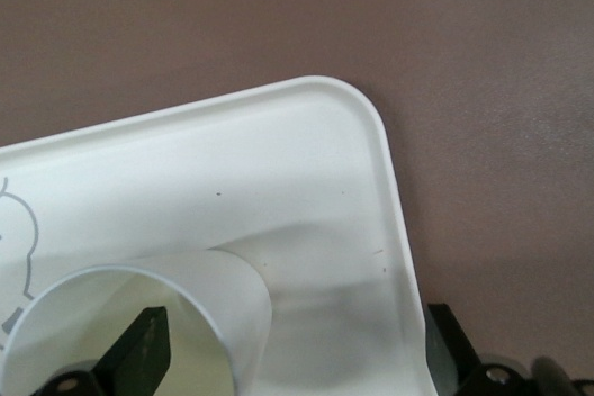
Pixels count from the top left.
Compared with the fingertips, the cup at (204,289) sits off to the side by 0.030m left.
